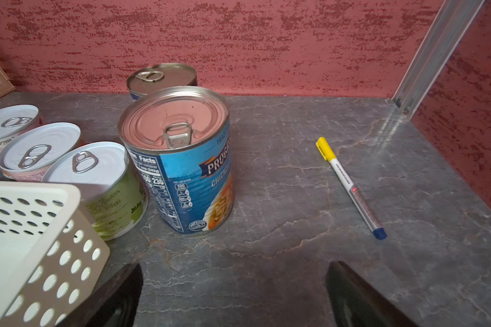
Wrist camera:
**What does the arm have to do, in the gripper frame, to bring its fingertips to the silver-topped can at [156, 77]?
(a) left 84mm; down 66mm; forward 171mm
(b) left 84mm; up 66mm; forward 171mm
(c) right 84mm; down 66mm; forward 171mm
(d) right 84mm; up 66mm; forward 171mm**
b

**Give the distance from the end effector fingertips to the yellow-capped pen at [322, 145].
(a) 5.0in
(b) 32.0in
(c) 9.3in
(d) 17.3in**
c

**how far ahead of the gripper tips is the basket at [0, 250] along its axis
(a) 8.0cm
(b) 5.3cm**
a

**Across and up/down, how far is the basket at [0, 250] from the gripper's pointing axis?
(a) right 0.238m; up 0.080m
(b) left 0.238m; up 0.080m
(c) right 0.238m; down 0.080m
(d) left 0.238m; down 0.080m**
d

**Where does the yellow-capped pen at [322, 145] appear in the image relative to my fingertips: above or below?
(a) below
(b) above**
b

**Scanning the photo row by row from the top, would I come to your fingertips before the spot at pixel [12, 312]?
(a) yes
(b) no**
a

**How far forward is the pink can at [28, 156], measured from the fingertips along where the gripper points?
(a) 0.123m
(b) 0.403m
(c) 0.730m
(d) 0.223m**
a

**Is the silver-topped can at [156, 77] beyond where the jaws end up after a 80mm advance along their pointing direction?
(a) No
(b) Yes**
b

